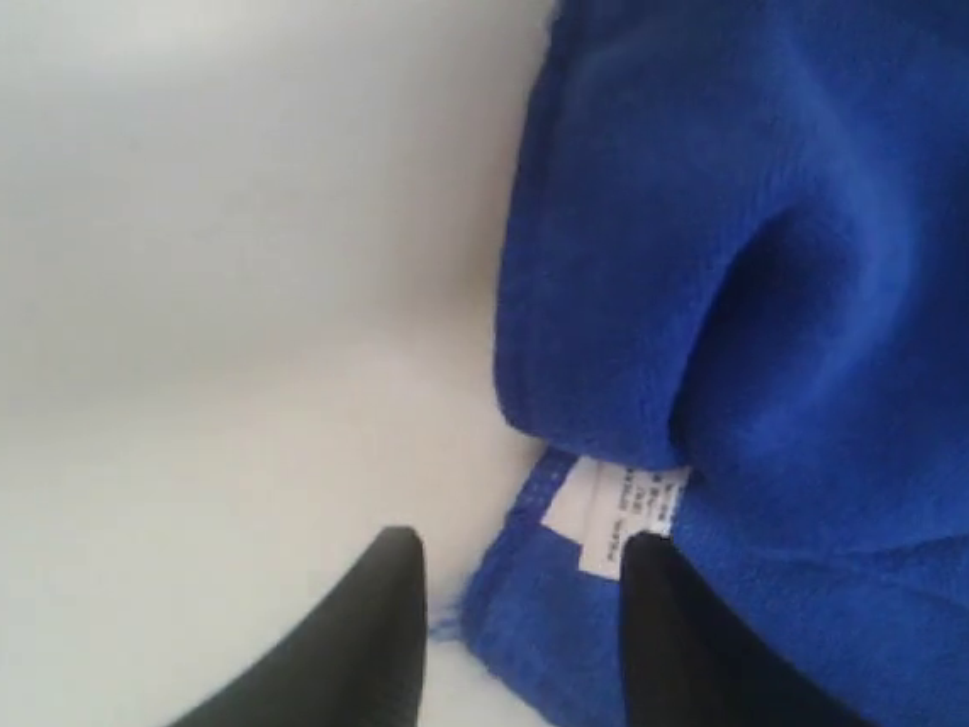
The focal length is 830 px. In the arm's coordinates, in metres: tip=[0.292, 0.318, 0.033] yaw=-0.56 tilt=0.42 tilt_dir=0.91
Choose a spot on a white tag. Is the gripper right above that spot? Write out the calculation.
White tag: at (604, 501)
Where the gripper would land: (509, 568)
Offset right in the picture ≈ 0.016 m
Offset up in the picture ≈ 0.011 m
Picture right, in the arm's axes = (cos(yaw), sin(yaw)) = (cos(-0.56), sin(-0.56)) = (0.847, -0.531)
Picture up, in the arm's axes = (-sin(yaw), cos(yaw)) = (0.531, 0.847)
Move = offset right × picture right + offset up × picture up = 0.016 × (0.847, -0.531) + 0.011 × (0.531, 0.847) = (0.019, 0.001) m
Goal = tip + move = (0.292, 0.318) + (0.019, 0.001) = (0.311, 0.319) m
Length of the move = √(0.019² + 0.001²) = 0.019 m
Lined up (within 0.02 m)? 0.019 < 0.02, so yes
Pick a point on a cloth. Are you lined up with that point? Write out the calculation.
Cloth: at (786, 255)
Where the gripper would land: (509, 568)
Offset right in the picture ≈ 0.045 m
Offset up in the picture ≈ 0.054 m
Picture right, in the arm's axes = (cos(yaw), sin(yaw)) = (cos(-0.56), sin(-0.56)) = (0.847, -0.531)
Picture up, in the arm's axes = (-sin(yaw), cos(yaw)) = (0.531, 0.847)
Move = offset right × picture right + offset up × picture up = 0.045 × (0.847, -0.531) + 0.054 × (0.531, 0.847) = (0.067, 0.022) m
Goal = tip + move = (0.292, 0.318) + (0.067, 0.022) = (0.359, 0.340) m
Length of the move = √(0.067² + 0.022²) = 0.071 m
Lined up (within 0.02 m)? 0.071 ≥ 0.02, so no
